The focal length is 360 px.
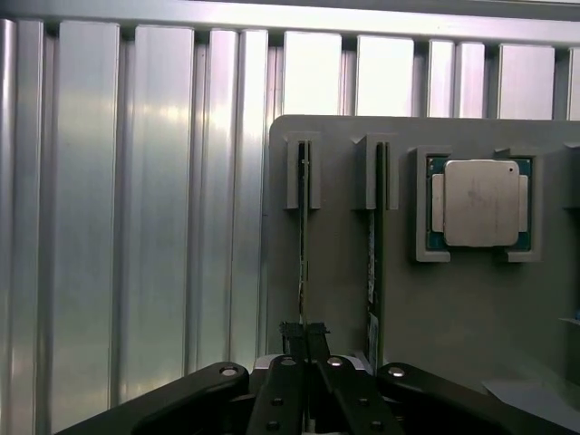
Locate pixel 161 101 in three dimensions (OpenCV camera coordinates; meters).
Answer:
(-0.068, -0.064, 0.190)

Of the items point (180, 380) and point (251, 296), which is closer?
point (180, 380)

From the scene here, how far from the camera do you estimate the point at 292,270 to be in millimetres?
187

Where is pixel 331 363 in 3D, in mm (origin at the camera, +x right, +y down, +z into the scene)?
(13, 44, 109)

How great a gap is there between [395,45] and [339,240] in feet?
0.365

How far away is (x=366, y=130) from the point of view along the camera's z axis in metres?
0.188

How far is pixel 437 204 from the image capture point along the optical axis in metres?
0.176

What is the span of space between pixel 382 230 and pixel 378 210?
0.010 m

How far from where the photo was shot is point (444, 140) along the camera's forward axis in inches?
7.42

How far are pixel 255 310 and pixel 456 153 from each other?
13.6 centimetres

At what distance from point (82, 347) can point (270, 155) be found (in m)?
0.144

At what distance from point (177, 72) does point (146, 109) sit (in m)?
0.026

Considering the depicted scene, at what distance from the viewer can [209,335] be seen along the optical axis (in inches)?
7.60

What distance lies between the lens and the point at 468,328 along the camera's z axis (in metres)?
0.189

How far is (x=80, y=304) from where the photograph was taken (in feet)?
0.623

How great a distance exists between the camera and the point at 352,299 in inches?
7.35

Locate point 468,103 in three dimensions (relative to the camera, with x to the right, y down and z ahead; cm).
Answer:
(9.9, -6.5, 19.6)

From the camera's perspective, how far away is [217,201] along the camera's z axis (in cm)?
19.3

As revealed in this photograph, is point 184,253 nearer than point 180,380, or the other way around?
point 180,380
